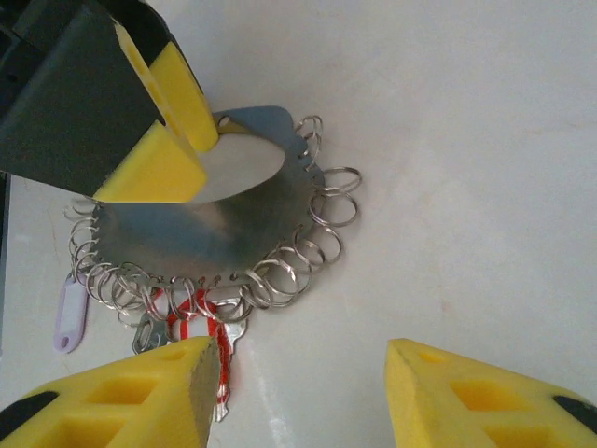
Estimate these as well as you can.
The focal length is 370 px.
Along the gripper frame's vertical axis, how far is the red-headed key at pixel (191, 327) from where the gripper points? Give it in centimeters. The gripper should go 5.3 centimetres down.
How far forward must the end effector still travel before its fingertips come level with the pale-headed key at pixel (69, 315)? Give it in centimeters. About 10.6 centimetres along the axis.
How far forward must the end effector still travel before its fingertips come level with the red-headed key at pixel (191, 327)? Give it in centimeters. About 6.7 centimetres along the axis.
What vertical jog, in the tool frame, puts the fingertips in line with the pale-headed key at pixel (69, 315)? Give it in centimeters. Move the gripper 8.0 centimetres down.
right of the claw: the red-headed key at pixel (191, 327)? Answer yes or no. no
